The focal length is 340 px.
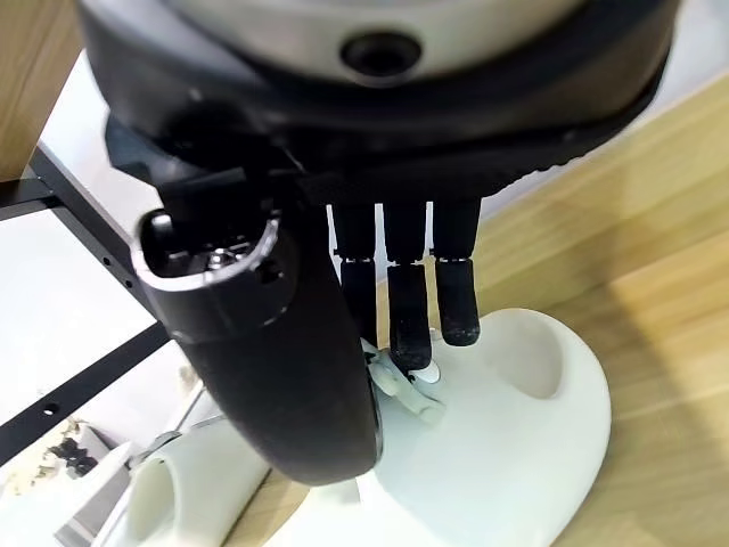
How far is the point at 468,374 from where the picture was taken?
0.461 feet

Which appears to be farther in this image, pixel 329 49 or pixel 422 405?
pixel 422 405

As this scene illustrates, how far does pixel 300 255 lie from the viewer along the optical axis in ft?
0.200

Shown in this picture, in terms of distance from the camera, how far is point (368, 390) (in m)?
0.082

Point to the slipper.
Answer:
[512,431]

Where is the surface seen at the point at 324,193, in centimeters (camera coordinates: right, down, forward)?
(-0.7, -1.6, 6.1)

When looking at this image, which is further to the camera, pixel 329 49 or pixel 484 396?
pixel 484 396

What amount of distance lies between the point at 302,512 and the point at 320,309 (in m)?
0.115

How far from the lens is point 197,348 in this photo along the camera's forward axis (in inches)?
2.40

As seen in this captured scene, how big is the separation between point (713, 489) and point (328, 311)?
0.138 meters

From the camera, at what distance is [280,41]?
0.041 meters

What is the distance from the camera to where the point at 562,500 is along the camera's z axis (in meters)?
0.119

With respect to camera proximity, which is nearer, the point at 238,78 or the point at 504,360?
the point at 238,78

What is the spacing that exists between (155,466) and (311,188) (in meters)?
0.321

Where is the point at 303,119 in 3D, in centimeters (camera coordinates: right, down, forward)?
(-0.8, -2.3, 4.8)

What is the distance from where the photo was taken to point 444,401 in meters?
0.127

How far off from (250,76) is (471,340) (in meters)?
0.105

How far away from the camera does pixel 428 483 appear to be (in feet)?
0.365
